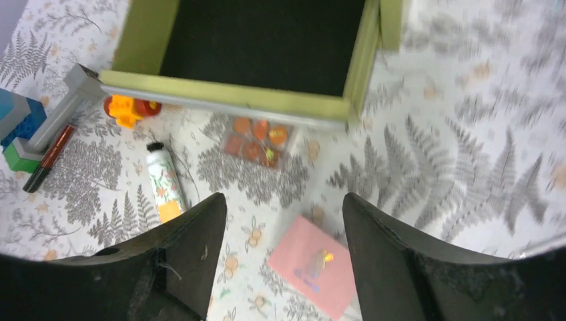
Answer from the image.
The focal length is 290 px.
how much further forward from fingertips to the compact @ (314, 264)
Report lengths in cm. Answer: I'd say 0.6cm.
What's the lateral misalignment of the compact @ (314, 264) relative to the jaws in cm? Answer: 2.4cm right.
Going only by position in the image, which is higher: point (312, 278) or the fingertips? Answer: The fingertips are higher in the image.
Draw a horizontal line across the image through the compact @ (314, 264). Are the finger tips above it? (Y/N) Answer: Y.
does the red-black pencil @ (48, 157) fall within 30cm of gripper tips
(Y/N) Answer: N.
